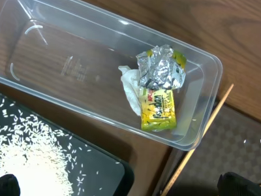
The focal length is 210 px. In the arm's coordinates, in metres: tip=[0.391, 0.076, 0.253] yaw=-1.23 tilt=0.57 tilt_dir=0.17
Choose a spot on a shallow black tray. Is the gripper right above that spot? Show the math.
Shallow black tray: at (104, 174)
Where the gripper would land: (101, 147)
Gap right in the picture ≈ 0.006 m
Gap up in the picture ≈ -0.046 m
Picture right, in the arm's axes = (cos(yaw), sin(yaw)) = (cos(-1.23), sin(-1.23)) = (0.334, -0.942)
Picture up, in the arm's axes = (-sin(yaw), cos(yaw)) = (0.942, 0.334)
Move = gap right · picture right + gap up · picture up = 0.006 · (0.334, -0.942) + (-0.046) · (0.942, 0.334) = (-0.041, -0.021) m
Target = tip + move = (0.391, 0.076) + (-0.041, -0.021) = (0.350, 0.055) m
Distance to move = √((-0.041)² + (-0.021)²) = 0.046 m
Lined up (within 0.02 m)? 0.046 ≥ 0.02, so no
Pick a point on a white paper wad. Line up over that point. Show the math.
White paper wad: at (131, 89)
Where the gripper would land: (101, 147)
Gap right in the picture ≈ 0.045 m
Gap up in the picture ≈ 0.092 m
Picture right, in the arm's axes = (cos(yaw), sin(yaw)) = (cos(-1.23), sin(-1.23)) = (0.334, -0.942)
Picture up, in the arm's axes = (-sin(yaw), cos(yaw)) = (0.942, 0.334)
Move = gap right · picture right + gap up · picture up = 0.045 · (0.334, -0.942) + 0.092 · (0.942, 0.334) = (0.102, -0.012) m
Target = tip + move = (0.391, 0.076) + (0.102, -0.012) = (0.493, 0.064) m
Distance to move = √(0.102² + (-0.012)²) = 0.103 m
Lined up before the move (within 0.02 m)? 0.103 ≥ 0.02, so no
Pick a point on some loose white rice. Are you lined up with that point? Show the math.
Loose white rice: at (33, 168)
Where the gripper would land: (101, 147)
Gap right in the picture ≈ -0.107 m
Gap up in the picture ≈ -0.034 m
Picture right, in the arm's axes = (cos(yaw), sin(yaw)) = (cos(-1.23), sin(-1.23)) = (0.334, -0.942)
Picture up, in the arm's axes = (-sin(yaw), cos(yaw)) = (0.942, 0.334)
Move = gap right · picture right + gap up · picture up = -0.107 · (0.334, -0.942) + (-0.034) · (0.942, 0.334) = (-0.068, 0.089) m
Target = tip + move = (0.391, 0.076) + (-0.068, 0.089) = (0.323, 0.165) m
Distance to move = √((-0.068)² + 0.089²) = 0.112 m
Lined up (within 0.02 m)? 0.112 ≥ 0.02, so no
